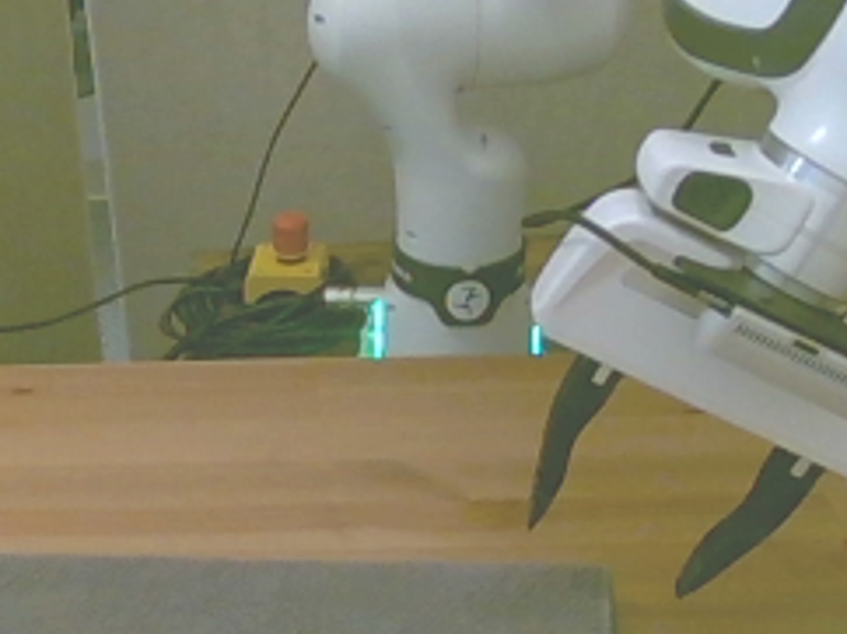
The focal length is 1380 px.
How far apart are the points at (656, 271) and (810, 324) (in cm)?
7.1
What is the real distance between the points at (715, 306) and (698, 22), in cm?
12.7
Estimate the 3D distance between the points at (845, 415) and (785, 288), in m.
0.076
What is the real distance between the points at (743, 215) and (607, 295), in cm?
7.1
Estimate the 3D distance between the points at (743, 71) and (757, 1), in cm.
3.2
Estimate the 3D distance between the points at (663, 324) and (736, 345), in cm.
3.5
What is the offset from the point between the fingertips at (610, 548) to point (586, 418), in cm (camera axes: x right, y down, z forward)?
-2.2, -6.6, -4.0
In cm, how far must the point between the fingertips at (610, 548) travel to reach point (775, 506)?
8.3
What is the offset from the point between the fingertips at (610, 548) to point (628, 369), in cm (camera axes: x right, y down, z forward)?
-0.5, -8.9, -5.1
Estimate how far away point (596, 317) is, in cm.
64.4
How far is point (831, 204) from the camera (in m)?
0.583
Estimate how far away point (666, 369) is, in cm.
64.9
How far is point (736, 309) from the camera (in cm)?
63.5
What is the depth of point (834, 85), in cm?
58.2
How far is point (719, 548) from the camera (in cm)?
69.2
